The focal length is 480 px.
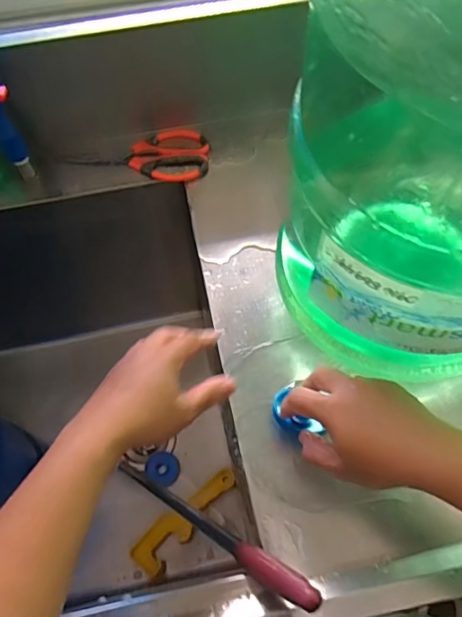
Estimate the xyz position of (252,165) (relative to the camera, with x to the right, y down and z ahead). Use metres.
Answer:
(0.028, -0.189, 0.630)

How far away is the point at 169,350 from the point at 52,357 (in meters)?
0.82

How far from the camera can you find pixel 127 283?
125.1cm

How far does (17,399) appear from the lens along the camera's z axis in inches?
41.61

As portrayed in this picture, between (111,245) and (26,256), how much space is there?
8.42 inches

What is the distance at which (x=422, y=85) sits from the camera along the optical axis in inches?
8.01

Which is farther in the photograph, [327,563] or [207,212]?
[207,212]

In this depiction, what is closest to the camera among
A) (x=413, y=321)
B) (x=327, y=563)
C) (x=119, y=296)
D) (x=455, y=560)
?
(x=413, y=321)

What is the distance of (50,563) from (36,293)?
2.948ft

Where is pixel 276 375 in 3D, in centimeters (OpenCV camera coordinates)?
(4.8, 7.0, 49.9)

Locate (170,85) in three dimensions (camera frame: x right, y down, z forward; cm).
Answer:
(-8.8, -32.0, 68.4)

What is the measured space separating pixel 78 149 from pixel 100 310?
617 millimetres

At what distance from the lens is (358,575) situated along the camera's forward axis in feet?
1.66

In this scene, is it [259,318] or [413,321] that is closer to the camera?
[413,321]

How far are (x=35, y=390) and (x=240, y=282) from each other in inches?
29.17

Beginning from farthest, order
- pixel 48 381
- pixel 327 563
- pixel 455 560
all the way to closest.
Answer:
1. pixel 48 381
2. pixel 327 563
3. pixel 455 560

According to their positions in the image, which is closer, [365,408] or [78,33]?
[365,408]

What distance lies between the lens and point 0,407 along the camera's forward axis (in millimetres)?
1017

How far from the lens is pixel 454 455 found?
33.1 centimetres

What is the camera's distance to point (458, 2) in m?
0.18

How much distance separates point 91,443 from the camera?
341 millimetres

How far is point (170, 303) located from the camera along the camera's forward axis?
130.1 centimetres

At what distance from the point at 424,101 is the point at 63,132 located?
55.3cm
